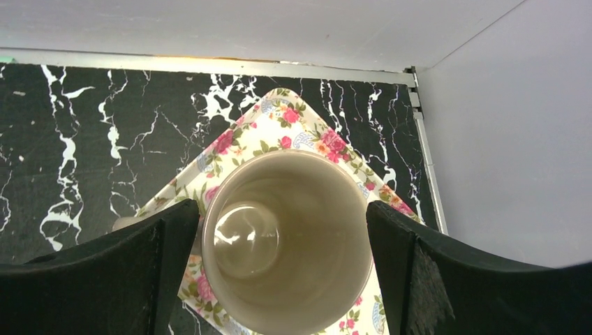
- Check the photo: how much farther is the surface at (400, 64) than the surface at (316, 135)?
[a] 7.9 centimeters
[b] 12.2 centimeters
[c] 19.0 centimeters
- a
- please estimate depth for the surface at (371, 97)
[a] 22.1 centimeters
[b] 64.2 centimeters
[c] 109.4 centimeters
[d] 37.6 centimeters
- d
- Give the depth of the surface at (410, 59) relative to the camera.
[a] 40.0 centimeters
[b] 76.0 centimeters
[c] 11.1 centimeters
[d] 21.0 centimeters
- a
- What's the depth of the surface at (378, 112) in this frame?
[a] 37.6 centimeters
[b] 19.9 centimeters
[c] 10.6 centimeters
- a
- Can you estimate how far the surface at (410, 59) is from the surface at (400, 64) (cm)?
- 1.4 centimeters.
